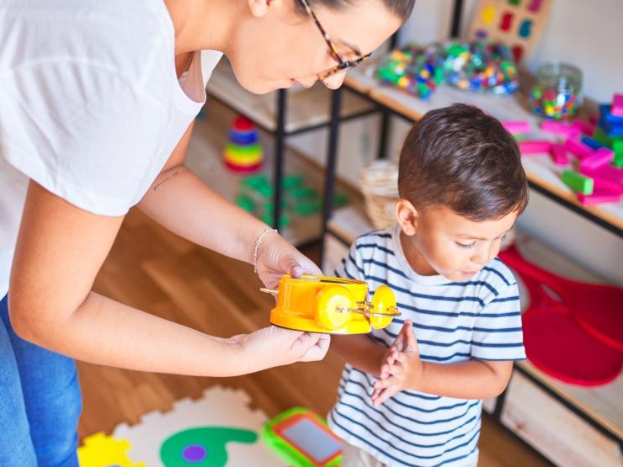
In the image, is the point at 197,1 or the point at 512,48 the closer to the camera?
the point at 197,1

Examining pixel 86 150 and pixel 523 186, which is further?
pixel 523 186

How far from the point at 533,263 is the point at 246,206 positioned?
1030mm

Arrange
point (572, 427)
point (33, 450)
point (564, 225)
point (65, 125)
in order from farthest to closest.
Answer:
point (564, 225)
point (572, 427)
point (33, 450)
point (65, 125)

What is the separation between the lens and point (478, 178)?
1.11 meters

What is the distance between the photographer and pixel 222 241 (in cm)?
114

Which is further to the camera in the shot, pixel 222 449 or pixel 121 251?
pixel 121 251

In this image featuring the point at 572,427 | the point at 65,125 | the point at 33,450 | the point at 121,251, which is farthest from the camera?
the point at 121,251

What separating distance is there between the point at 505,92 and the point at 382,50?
23.4 inches

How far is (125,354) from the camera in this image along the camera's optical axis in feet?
2.69

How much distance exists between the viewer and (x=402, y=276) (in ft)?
4.06

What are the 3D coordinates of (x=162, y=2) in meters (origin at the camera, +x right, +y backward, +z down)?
(-0.14, -0.74, -0.22)

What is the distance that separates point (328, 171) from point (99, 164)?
148 centimetres

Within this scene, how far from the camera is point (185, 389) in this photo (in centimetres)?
198

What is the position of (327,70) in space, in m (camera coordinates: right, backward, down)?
(0.02, -0.84, -0.17)

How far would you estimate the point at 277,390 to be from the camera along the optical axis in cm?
200

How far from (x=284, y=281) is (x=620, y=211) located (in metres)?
0.78

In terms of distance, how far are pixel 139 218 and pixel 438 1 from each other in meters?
1.21

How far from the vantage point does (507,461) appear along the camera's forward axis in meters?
1.82

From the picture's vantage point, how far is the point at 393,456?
1289mm

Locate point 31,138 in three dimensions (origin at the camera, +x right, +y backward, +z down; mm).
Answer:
(-255, -714, -87)

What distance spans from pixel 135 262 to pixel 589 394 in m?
1.40

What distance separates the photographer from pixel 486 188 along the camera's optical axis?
1.11m
